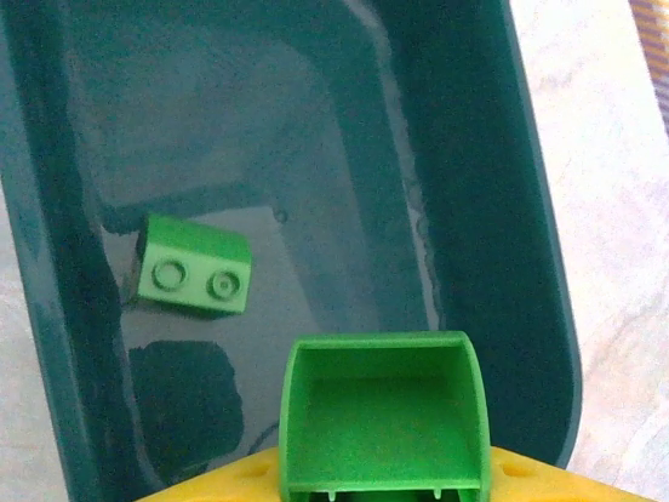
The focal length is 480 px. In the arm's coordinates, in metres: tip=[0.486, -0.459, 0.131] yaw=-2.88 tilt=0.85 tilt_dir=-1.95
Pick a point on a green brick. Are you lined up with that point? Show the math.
Green brick: pixel (383, 418)
Going straight down, the gripper lands at: (384, 472)
Offset right in the picture ≈ -0.005 m
Offset up in the picture ≈ 0.011 m
Picture right, in the arm's axes = (cos(yaw), sin(yaw)) = (cos(-2.88), sin(-2.88)) = (-0.966, -0.259)
Picture up, in the arm's axes = (-sin(yaw), cos(yaw)) = (0.259, -0.966)
Move = offset right · picture right + offset up · picture up = -0.005 · (-0.966, -0.259) + 0.011 · (0.259, -0.966) = (0.008, -0.009) m
Target = tip + move = (0.486, -0.459) + (0.008, -0.009) = (0.494, -0.468) m
Distance to move = √(0.008² + (-0.009)²) = 0.012 m
Lined up (within 0.02 m)? 0.012 < 0.02, so yes
